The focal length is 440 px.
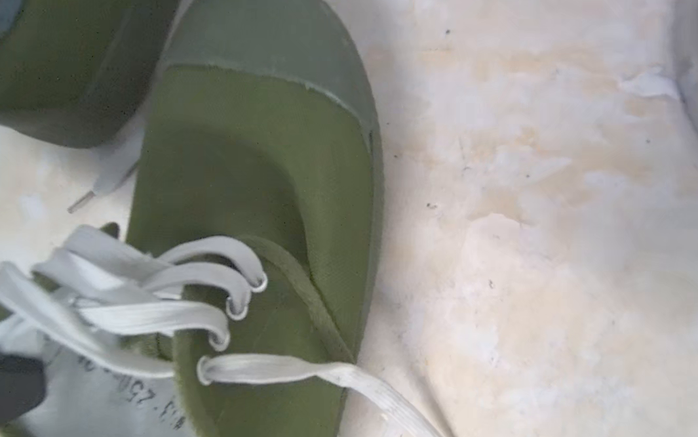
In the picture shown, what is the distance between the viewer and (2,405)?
0.13m

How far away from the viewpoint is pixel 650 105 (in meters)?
0.17

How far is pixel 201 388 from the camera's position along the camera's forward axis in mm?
126

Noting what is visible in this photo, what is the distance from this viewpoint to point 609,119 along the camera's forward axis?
0.571 feet

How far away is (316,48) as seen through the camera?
0.565 feet

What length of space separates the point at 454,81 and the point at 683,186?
99 mm

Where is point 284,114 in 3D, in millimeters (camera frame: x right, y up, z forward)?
(-22, 32, 163)

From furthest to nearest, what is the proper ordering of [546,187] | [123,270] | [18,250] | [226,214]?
[18,250] → [546,187] → [226,214] → [123,270]

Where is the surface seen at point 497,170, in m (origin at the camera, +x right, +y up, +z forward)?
(0.063, 0.018, 0.186)

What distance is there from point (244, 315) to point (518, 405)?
0.397ft

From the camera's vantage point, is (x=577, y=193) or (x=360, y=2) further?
(x=360, y=2)

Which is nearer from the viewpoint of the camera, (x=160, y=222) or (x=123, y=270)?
(x=123, y=270)

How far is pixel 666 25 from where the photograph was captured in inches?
6.71

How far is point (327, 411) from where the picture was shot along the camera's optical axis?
165 millimetres

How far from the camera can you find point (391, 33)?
204 mm

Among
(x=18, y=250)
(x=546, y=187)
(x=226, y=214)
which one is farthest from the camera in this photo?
(x=18, y=250)

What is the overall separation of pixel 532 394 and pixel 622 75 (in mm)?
125

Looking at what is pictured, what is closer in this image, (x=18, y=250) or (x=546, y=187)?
(x=546, y=187)

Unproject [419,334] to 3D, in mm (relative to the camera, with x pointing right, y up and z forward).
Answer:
(32, -49, 192)

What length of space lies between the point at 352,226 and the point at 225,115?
0.187 ft

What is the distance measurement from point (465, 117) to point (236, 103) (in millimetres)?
93

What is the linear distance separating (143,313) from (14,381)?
4.6 cm

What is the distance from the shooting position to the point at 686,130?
6.49 inches
